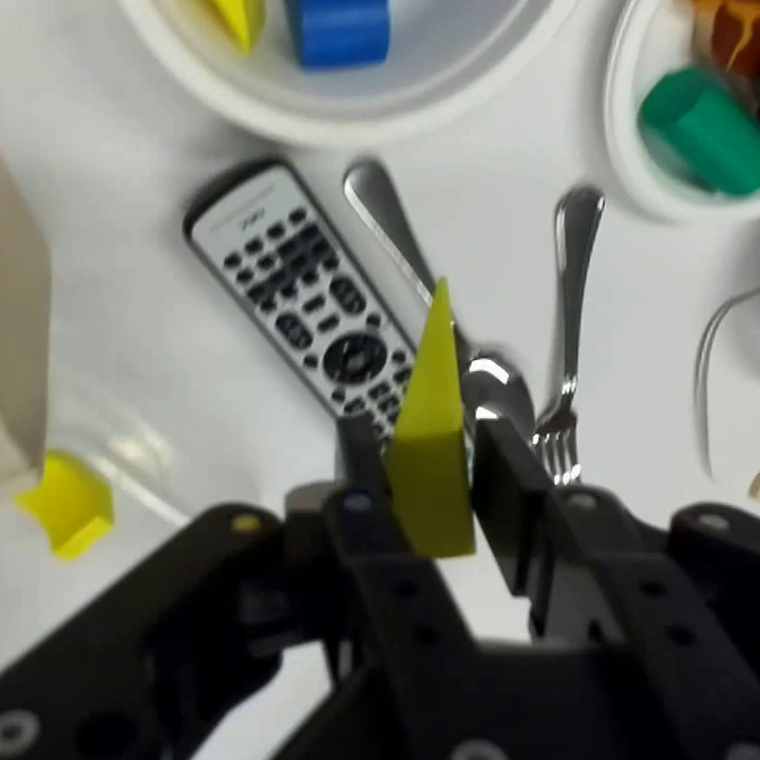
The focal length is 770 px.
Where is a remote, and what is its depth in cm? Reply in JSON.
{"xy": [263, 239], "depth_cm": 30.7}
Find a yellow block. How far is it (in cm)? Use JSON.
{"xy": [428, 460], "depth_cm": 16.0}
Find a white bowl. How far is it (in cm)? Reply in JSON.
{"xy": [466, 40], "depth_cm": 25.7}
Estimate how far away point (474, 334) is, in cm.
38.1
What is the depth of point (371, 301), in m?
0.334
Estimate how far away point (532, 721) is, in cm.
8.3
